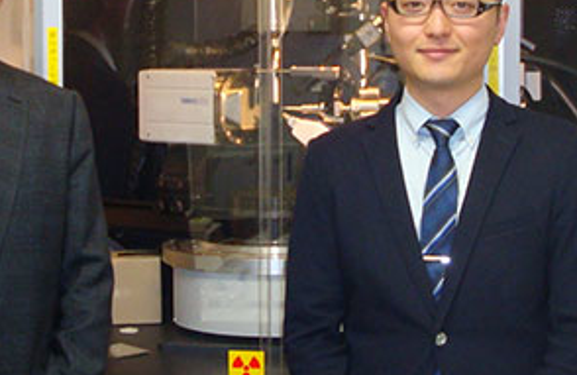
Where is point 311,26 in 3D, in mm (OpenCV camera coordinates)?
(46, -330, 2378)

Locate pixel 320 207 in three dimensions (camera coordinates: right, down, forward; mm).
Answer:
(49, 29, 1734)

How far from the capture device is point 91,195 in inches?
68.5

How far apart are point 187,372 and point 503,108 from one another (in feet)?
3.21

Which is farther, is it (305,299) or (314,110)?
(314,110)

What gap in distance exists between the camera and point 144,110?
2499mm

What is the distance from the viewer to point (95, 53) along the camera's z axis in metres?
2.44

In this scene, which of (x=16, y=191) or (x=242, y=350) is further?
(x=242, y=350)

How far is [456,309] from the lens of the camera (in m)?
1.64

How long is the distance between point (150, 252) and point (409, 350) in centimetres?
110

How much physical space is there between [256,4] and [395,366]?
0.97 meters

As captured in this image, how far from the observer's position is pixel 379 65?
95.6 inches

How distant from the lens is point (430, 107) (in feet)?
5.73

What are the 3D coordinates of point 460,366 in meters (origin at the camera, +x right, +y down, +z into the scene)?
(0.24, 0.25, 1.64)

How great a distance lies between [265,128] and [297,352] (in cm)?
73

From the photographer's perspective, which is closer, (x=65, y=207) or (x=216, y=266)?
(x=65, y=207)

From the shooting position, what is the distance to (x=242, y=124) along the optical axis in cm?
238

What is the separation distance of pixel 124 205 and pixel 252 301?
0.41 metres

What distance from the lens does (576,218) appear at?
1662 millimetres

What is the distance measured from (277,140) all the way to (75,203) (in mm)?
716

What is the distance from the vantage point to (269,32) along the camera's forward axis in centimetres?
233
